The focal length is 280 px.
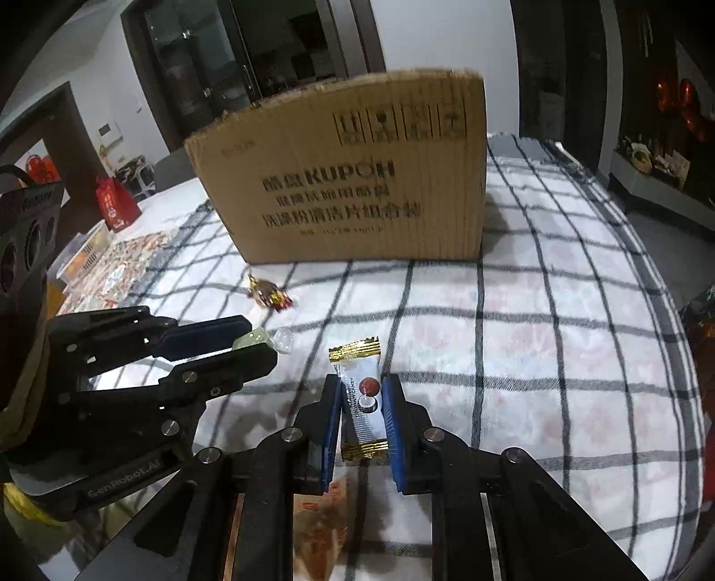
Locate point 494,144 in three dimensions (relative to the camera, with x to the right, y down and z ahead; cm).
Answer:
(22.9, -27.9, 37.3)

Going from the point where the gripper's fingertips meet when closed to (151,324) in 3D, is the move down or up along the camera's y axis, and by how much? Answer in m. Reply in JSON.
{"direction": "up", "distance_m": 0.028}

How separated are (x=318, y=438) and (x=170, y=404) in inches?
2.16

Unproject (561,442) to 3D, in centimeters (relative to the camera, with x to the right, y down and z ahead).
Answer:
(11.3, 7.7, 11.1)

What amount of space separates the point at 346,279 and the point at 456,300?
8.9cm

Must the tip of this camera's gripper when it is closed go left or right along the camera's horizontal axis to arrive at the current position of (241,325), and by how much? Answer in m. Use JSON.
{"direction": "left", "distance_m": 0.065}

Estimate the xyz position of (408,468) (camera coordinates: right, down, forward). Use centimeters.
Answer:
(1.3, 4.4, 6.6)

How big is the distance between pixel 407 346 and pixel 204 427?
0.155 metres

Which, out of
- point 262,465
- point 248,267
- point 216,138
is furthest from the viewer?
point 248,267

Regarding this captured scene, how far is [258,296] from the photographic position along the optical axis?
0.220 meters

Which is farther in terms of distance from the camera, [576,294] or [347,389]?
[576,294]

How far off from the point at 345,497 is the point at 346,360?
71mm

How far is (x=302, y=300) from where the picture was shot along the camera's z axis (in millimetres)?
219

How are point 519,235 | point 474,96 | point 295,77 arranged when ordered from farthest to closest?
point 295,77 → point 519,235 → point 474,96

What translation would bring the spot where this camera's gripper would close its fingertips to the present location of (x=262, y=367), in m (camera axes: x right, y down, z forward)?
(-0.051, -0.006, 0.003)

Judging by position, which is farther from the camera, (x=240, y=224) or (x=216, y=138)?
(x=240, y=224)

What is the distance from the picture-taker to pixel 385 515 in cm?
11.2

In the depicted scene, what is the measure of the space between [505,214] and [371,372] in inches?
8.85

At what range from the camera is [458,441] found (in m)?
0.071

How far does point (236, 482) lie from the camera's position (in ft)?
0.199

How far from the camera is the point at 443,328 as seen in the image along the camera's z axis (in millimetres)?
178

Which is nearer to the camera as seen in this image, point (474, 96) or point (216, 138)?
point (474, 96)

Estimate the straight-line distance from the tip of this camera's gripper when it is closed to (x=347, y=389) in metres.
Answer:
0.013

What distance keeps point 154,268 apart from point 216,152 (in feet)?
0.884

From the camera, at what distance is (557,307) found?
16.6 centimetres

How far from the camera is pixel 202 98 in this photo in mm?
1122

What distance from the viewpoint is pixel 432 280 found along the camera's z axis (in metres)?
0.206
